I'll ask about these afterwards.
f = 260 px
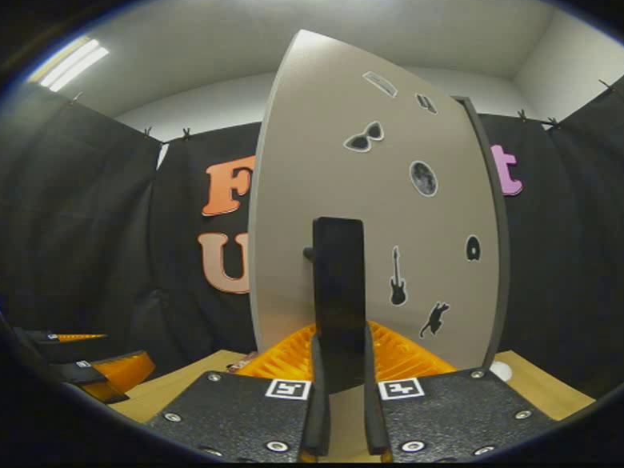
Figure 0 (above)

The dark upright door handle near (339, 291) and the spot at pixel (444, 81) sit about 240.8 cm from each other.
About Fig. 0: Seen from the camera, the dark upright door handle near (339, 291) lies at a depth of 12.6 cm.
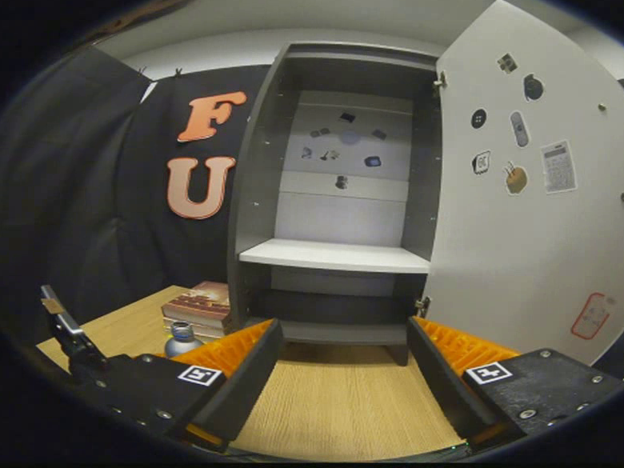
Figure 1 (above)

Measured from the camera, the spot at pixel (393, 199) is 78.4 cm away.
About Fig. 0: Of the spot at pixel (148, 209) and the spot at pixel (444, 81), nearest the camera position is the spot at pixel (148, 209).
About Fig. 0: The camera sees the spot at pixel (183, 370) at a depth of 85.6 cm.
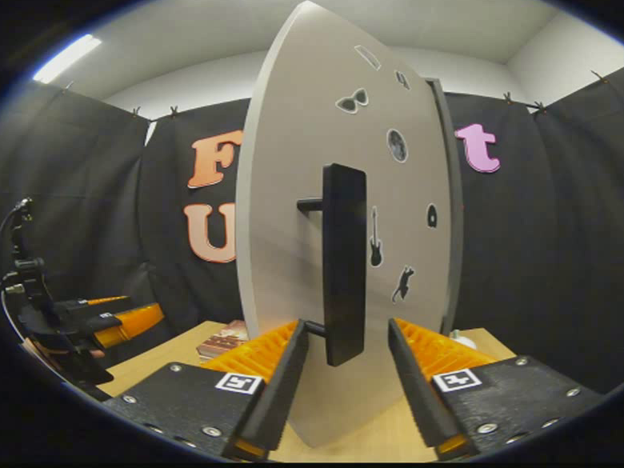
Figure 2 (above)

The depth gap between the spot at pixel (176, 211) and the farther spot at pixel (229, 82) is 58.1 cm.
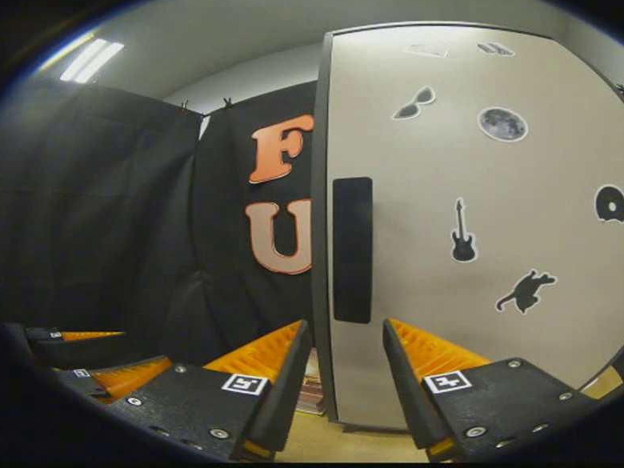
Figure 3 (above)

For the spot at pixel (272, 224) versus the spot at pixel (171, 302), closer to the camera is the spot at pixel (272, 224).
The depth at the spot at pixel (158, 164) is 90.3 cm.
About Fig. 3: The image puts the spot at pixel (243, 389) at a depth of 6.7 cm.
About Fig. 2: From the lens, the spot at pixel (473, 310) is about 83.8 cm away.
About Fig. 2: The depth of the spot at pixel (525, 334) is 73.9 cm.
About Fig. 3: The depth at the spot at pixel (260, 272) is 82.6 cm.
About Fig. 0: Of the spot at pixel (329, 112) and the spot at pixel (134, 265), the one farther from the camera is the spot at pixel (134, 265).
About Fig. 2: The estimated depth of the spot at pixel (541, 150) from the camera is 71.7 cm.
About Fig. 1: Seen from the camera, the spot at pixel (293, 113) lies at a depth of 72.4 cm.
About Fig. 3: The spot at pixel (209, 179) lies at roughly 85.6 cm from the camera.
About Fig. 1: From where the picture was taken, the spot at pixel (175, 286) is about 95.4 cm away.
